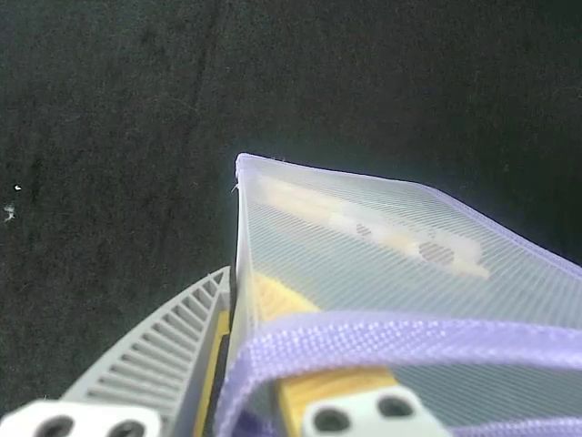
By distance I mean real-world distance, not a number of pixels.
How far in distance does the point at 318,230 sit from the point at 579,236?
0.610 feet

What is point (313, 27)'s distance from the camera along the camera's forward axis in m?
0.246

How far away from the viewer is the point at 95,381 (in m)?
0.081

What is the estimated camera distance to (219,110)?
24.7 cm

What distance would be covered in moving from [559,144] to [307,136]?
16.0 centimetres

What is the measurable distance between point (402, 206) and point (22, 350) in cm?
24.4

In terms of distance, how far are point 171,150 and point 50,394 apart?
0.168 m

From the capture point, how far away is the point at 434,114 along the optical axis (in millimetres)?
254

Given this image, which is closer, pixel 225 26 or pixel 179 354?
pixel 179 354

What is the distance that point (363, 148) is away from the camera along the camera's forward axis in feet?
0.832

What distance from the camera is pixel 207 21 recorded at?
0.795ft

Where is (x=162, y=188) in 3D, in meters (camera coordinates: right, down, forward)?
(-0.071, -0.015, 0.249)

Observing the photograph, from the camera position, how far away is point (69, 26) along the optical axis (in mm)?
238

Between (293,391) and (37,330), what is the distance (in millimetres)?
233

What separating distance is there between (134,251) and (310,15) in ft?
0.575

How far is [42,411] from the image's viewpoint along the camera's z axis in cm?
7.0

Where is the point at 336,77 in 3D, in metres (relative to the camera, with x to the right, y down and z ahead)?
(0.034, -0.081, 0.249)

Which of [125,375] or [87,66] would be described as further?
[87,66]

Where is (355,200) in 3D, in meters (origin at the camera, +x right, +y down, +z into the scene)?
(0.041, -0.007, 0.230)

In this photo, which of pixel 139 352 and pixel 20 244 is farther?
pixel 20 244

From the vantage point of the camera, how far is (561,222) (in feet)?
0.874
